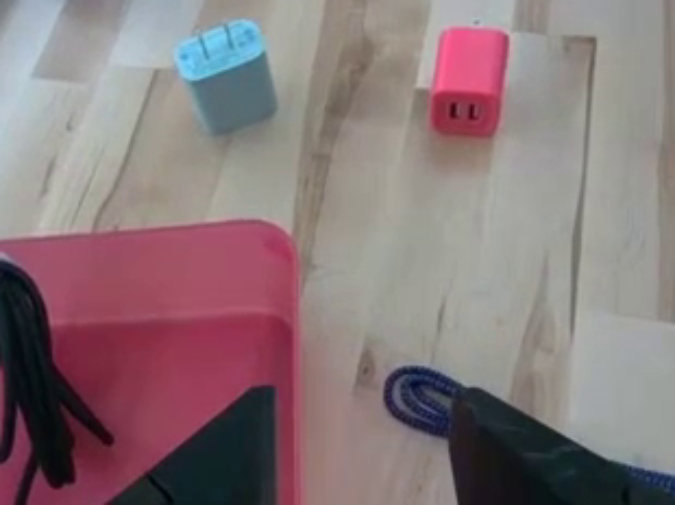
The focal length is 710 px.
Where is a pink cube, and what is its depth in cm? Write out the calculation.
Pixel: (469, 79)
Opposite edges: (462, 137), (475, 26)
Size in pixels = sqrt((475 - 462)^2 + (137 - 26)^2) = 112 px
Actual size: about 5.1 cm
Depth = focal length * actual size / size in pixels = 710 * 5.1 / 112 = 32.3 cm
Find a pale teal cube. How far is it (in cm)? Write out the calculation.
Pixel: (225, 79)
Opposite edges: (210, 26), (244, 128)
Size in pixels = sqrt((244 - 210)^2 + (128 - 26)^2) = 108 px
Actual size: about 5.2 cm
Depth = focal length * actual size / size in pixels = 710 * 5.2 / 108 = 34.2 cm
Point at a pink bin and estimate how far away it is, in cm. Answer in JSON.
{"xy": [188, 366], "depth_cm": 31.5}
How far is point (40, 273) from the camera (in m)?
0.296
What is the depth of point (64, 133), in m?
0.383
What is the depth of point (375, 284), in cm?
32.2
